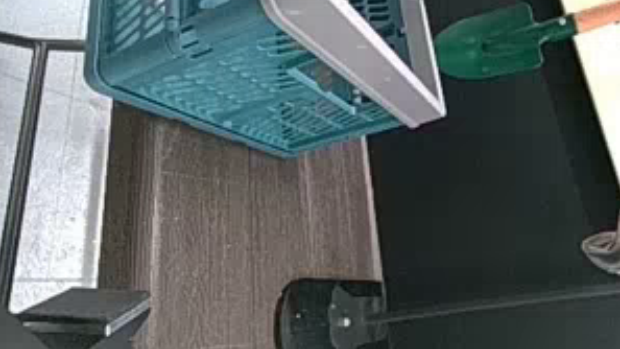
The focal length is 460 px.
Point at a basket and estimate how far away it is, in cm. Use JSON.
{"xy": [180, 24], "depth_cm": 23.0}
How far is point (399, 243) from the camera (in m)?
0.519
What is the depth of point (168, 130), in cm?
31.5
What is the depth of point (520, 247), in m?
0.457
